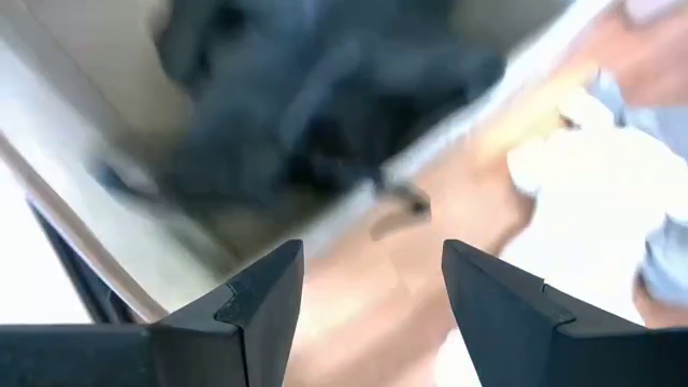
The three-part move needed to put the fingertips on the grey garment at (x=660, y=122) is 33.9 centimetres right, 0.3 centimetres up and 29.5 centimetres forward.
